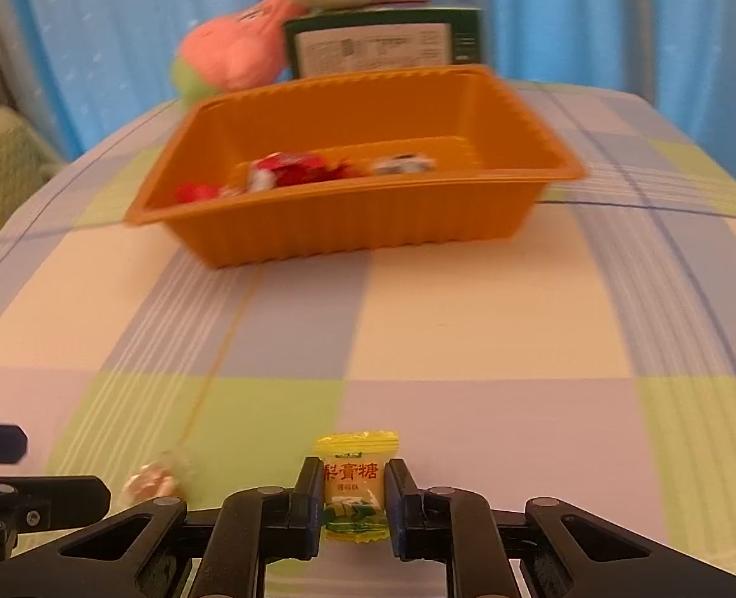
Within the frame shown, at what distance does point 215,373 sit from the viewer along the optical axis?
0.777 feet

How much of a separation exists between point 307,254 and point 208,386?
11.3cm

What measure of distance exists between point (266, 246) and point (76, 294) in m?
0.157

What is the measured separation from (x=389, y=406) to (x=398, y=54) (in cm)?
38.2

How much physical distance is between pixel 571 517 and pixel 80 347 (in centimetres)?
29.0

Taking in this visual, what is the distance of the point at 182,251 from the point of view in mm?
332

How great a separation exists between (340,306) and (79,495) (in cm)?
17.3

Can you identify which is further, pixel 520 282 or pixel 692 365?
pixel 520 282

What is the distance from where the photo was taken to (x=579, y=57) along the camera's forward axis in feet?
2.232

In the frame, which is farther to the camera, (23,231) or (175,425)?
(23,231)

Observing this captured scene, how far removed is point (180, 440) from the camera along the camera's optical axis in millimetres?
206

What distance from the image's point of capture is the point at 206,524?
8.1 centimetres

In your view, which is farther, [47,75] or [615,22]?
[47,75]

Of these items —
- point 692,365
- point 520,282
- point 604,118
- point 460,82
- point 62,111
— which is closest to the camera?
point 692,365

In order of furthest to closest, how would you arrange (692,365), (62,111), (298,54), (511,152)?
(62,111)
(298,54)
(511,152)
(692,365)

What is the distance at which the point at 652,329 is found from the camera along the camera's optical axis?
235 mm

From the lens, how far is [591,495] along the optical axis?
167mm

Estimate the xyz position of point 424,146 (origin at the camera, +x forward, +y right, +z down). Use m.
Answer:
(0.415, 0.051, -0.140)

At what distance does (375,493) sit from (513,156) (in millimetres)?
278

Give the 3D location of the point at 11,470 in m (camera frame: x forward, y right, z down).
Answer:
(0.192, -0.195, 0.087)

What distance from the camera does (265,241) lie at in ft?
0.950

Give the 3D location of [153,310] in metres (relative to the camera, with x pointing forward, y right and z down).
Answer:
(0.283, -0.137, 0.005)

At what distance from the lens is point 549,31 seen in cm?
68.1
